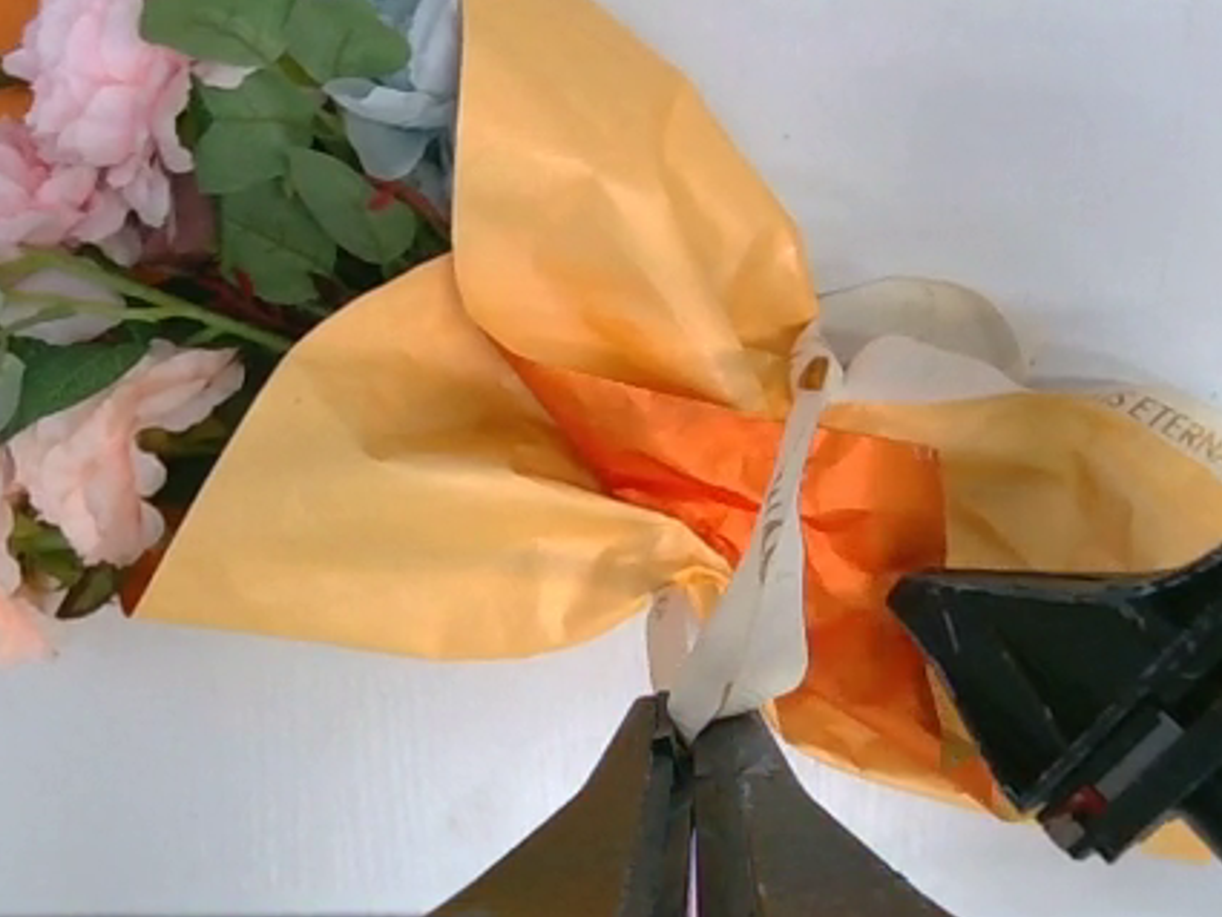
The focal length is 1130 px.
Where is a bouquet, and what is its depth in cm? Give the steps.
Pixel: (171, 363)
Endpoints: (492, 657), (593, 4)
Size in pixels = sqrt((593 - 492)**2 + (657 - 4)**2) = 661 px
Physical size ~ 19.8 cm
Depth = focal length * physical size / size in pixels = 1130 * 19.8 / 661 = 33.8 cm
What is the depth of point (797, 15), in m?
0.40
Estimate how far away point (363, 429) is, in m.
0.32
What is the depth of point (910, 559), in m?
0.37
